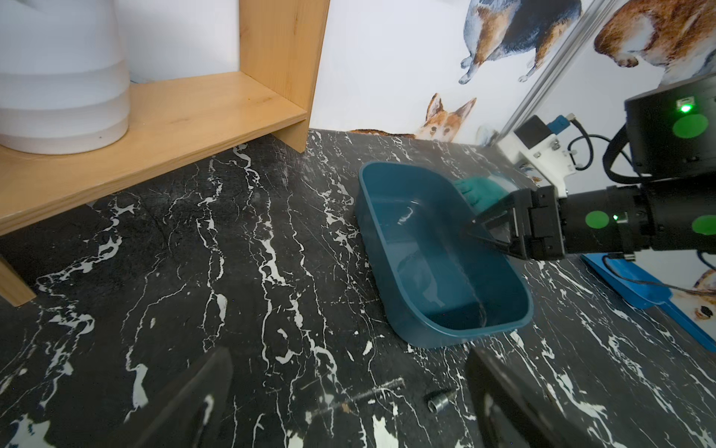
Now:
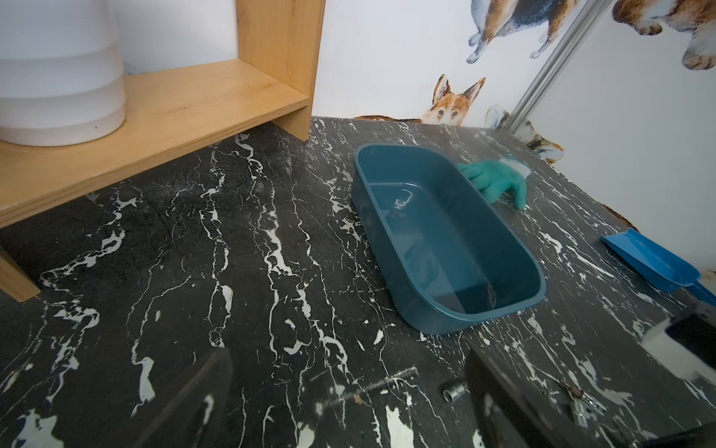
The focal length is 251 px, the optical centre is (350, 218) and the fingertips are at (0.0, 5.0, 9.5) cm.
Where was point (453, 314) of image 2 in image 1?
[441, 329]
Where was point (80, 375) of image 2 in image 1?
[74, 381]
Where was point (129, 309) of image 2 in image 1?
[125, 316]
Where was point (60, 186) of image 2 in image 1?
[63, 195]
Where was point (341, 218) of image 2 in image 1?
[334, 230]
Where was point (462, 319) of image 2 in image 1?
[449, 335]
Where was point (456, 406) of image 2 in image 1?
[440, 416]
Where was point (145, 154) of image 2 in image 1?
[146, 164]
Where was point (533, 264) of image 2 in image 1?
[518, 280]
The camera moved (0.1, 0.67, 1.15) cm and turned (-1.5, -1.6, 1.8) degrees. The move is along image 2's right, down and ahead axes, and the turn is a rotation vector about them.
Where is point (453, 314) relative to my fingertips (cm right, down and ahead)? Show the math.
Same point in image 1: (441, 329)
Lens distortion: small
With the camera's turn undone = (441, 329) rotated by (1.5, 1.6, -1.8) degrees = (451, 319)
Shift in y = 319 - 314 = 5 px, too small to triangulate
Estimated depth ≈ 20.8 cm
Right of the camera ≈ 8.6 cm
Down from the camera ≈ 7.5 cm
From the fingertips = (right, down, depth) - fingertips = (8.6, 7.5, 20.8) - (0.0, 5.0, 9.5) = (8.6, 2.5, 11.3) cm
Between the fingers? no
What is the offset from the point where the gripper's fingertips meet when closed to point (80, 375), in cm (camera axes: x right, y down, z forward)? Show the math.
Same point in image 1: (74, 381)
Lens distortion: small
With the camera's turn undone = (74, 381) rotated by (1.5, 1.6, -1.8) degrees = (98, 375)
Shift in x = 98 - 80 = 18 px
Pixels from centre = 98 - 350 = -252 px
Depth = (focal length * move right - pixels from centre * move ahead) / shift = (251 * 0.1 - (-252) * 1.15) / 18 = (25.1 - (-289.8)) / 18 = 314.9 / 18 = 17.5 cm
Right of the camera ≈ -18.9 cm
Down from the camera ≈ 10.4 cm
From the fingertips = (right, down, depth) - fingertips = (-18.9, 10.4, 17.5) - (0.0, 5.0, 9.5) = (-18.9, 5.4, 8.0) cm
Between the fingers? no
